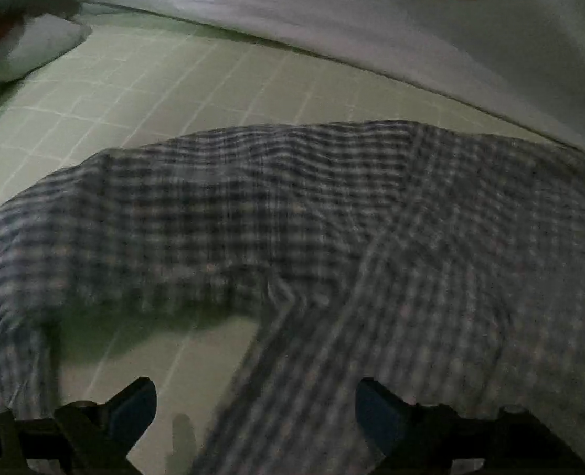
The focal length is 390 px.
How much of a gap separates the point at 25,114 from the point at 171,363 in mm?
273

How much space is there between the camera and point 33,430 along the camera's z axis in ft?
0.23

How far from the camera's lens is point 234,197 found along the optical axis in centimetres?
22.1

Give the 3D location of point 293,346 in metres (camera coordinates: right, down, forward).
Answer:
(0.001, 0.054, 0.190)

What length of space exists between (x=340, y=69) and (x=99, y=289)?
277 millimetres

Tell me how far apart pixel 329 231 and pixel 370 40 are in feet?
0.78

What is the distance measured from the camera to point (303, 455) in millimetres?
159

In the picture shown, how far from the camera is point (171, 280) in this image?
0.639 feet

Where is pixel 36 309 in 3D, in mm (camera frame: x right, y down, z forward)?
(-132, 35, 169)

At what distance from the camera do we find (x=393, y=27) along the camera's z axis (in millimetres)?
351

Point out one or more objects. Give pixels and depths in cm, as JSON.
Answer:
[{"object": "green checked sheet", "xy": [162, 84], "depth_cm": 30.4}, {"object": "plaid shirt", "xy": [308, 225], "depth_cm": 22.7}]

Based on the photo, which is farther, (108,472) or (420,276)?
(420,276)

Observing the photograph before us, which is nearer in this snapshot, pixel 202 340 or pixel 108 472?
pixel 108 472

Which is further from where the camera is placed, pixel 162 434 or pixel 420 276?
pixel 420 276

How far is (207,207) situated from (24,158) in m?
0.17

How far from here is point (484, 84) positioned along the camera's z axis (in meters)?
0.35

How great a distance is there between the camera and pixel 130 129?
27.1 centimetres

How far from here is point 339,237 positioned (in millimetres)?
227
